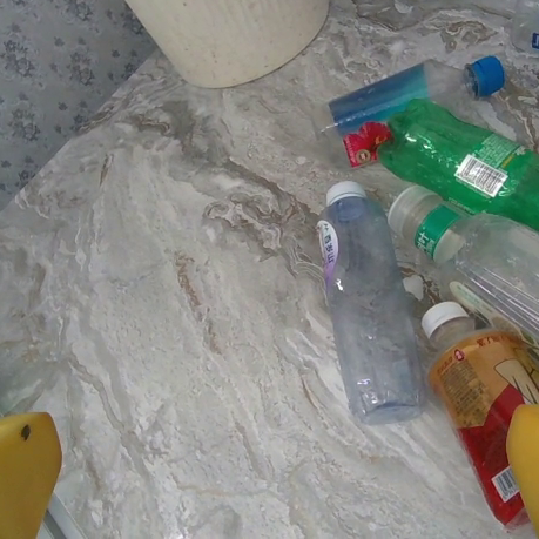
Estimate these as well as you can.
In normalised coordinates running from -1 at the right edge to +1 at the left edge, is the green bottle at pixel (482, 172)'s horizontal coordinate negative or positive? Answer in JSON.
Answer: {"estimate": "negative"}
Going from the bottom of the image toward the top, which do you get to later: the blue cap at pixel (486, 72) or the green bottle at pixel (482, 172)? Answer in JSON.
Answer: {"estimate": "the blue cap"}
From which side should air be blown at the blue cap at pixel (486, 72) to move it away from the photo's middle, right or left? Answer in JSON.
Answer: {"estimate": "left"}
